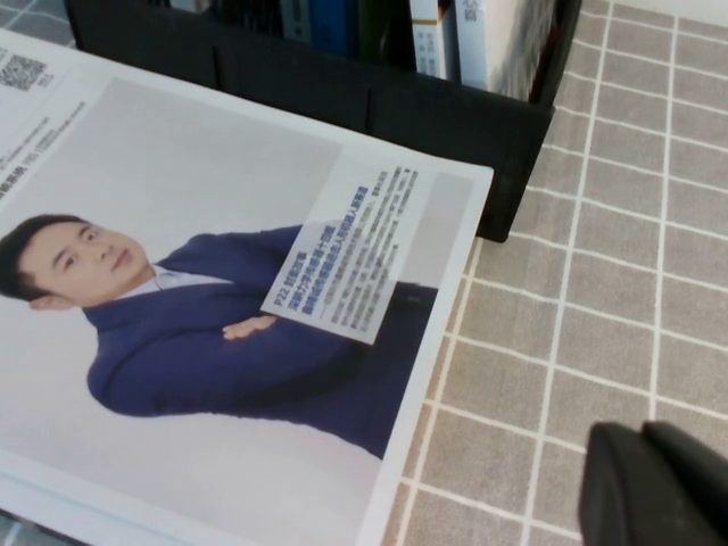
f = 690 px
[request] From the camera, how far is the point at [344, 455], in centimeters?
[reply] Depth: 25.8cm.
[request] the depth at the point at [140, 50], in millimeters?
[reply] The depth is 356mm.
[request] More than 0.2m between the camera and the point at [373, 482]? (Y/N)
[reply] Y.
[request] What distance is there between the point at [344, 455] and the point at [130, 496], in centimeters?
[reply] That's roughly 7.6cm.
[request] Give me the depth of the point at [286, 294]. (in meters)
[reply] It's about 0.294m away.
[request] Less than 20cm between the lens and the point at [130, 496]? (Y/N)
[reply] N.
